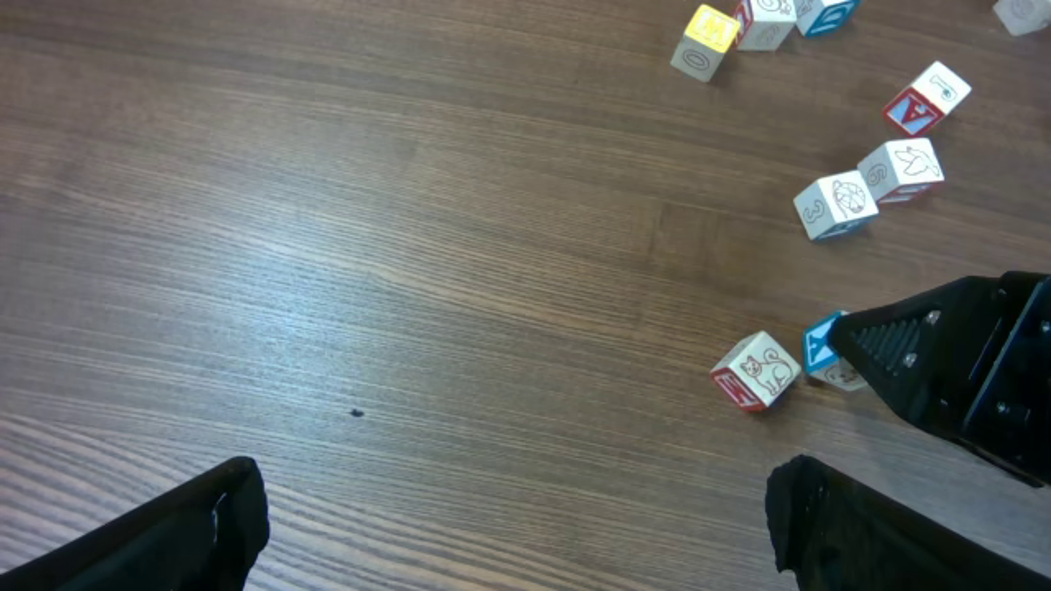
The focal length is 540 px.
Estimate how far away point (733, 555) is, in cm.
28.8
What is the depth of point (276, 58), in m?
0.360
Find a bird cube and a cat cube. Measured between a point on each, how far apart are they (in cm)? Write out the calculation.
Bird cube: at (710, 35), depth: about 34.5 cm
Cat cube: at (757, 370), depth: about 28.5 cm
Difference across the image: about 21.0 cm
Depth difference = 34.5 - 28.5 = 6.0 cm
Total distance = sqrt(difference across the image^2 + depth difference^2) = sqrt(21.0^2 + 6.0^2) = 21.8 cm
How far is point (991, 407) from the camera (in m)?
0.190
